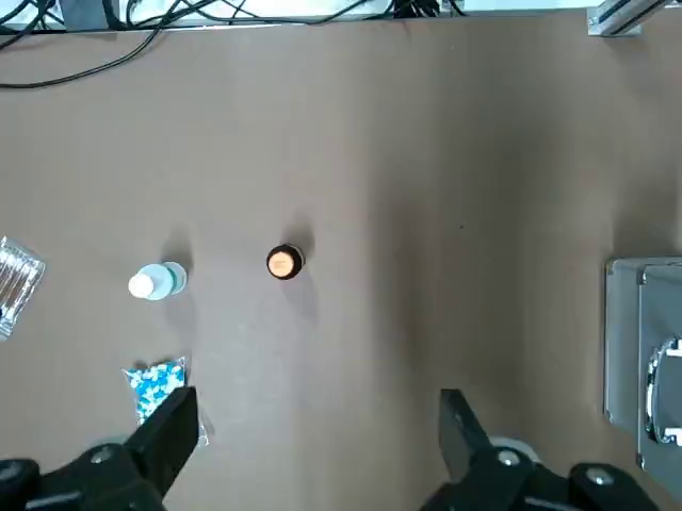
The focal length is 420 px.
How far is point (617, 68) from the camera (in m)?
0.60
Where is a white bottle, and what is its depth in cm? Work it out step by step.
Pixel: (157, 281)
Endpoints: (151, 264), (163, 297)
Size in the image = √((163 − 151)² + (297 − 264)²) = 35 px
Actual size ≈ 4.4 cm
Depth = focal length × actual size / size in the image = 420 × 4.4 / 35 = 52.8 cm
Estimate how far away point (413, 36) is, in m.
0.59
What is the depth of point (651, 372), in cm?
40.5
